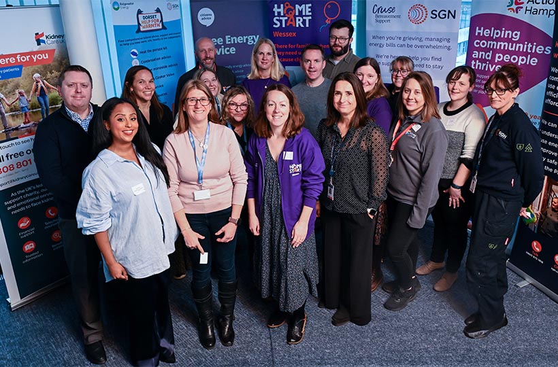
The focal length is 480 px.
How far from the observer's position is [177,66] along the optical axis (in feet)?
16.8

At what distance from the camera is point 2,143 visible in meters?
3.18

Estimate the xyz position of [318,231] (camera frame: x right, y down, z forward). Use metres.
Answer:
(0.37, 0.45, 4.48)

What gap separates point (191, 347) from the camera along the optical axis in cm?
301

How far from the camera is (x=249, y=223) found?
298 centimetres

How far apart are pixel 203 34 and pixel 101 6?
1077mm

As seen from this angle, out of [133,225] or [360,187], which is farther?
[360,187]

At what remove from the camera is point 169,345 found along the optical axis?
9.39ft

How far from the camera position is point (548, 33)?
131 inches

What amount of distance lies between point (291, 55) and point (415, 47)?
4.63 feet

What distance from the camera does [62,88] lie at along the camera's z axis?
274 centimetres

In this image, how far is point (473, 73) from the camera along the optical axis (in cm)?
310

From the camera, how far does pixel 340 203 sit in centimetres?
284

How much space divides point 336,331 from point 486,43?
2.57m

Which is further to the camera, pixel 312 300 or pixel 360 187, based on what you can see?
pixel 312 300

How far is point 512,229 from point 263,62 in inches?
93.8

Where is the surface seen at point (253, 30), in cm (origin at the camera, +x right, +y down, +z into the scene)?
(-29, -177, 547)

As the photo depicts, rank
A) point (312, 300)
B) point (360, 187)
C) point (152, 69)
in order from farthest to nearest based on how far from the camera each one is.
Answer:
point (152, 69), point (312, 300), point (360, 187)

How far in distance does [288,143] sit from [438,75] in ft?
7.64

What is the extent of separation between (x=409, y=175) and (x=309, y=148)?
71cm

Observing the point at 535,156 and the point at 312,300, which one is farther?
the point at 312,300

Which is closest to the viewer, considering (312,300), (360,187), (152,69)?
(360,187)

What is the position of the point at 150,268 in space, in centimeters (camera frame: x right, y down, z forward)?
(-66, 44, 244)
